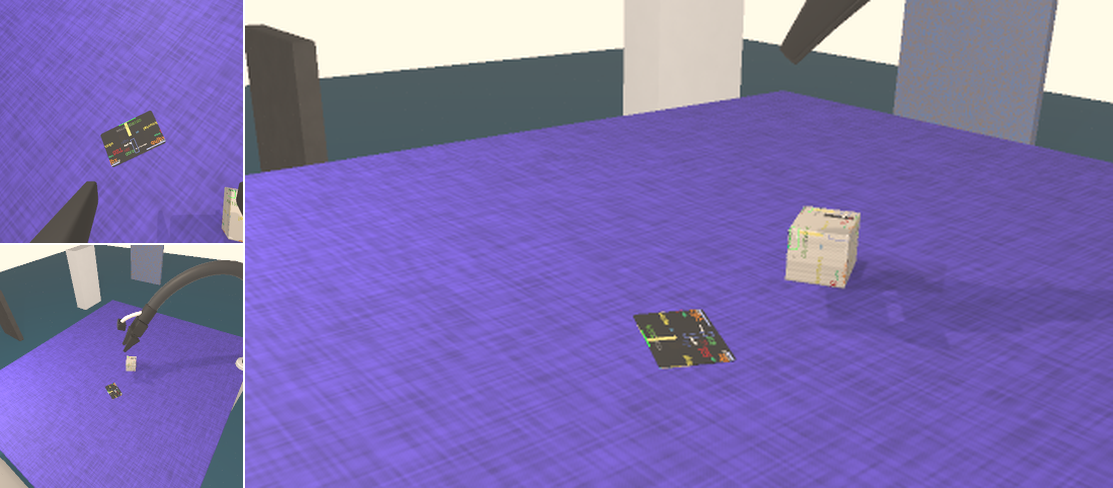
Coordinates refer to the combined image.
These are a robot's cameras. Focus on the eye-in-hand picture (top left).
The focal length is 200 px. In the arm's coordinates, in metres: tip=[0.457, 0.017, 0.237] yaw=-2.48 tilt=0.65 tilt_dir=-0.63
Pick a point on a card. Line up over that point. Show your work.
Card: at (132, 138)
Where the gripper would land if lowered vertically: (181, 180)
Error right in the picture ≈ -0.069 m
Error up in the picture ≈ 0.058 m
Picture right, in the arm's axes = (cos(yaw), sin(yaw)) = (cos(-2.48), sin(-2.48)) = (-0.789, -0.614)
Picture up, in the arm's axes = (-sin(yaw), cos(yaw)) = (0.614, -0.789)
Move = error right · picture right + error up · picture up = -0.069 · (-0.789, -0.614) + 0.058 · (0.614, -0.789) = (0.090, -0.003) m
Target = tip + move = (0.457, 0.017) + (0.090, -0.003) = (0.547, 0.014) m
Length of the move = √(0.090² + (-0.003)²) = 0.090 m
Lined up already (within 0.02 m)? 0.090 ≥ 0.02, so no
